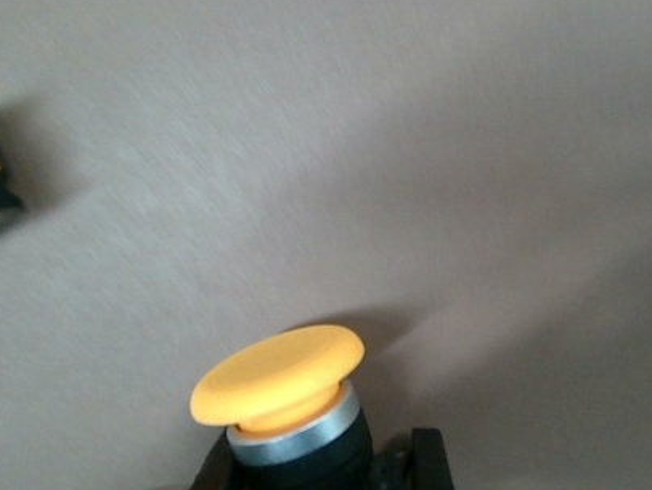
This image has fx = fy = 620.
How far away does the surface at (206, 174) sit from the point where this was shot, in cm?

16.4

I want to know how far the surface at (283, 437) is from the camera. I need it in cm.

12.9

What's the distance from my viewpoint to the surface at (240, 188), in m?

0.163

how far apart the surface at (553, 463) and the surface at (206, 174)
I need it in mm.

117

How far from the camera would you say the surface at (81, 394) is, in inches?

7.0

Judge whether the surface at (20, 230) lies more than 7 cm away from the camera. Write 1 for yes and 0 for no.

1

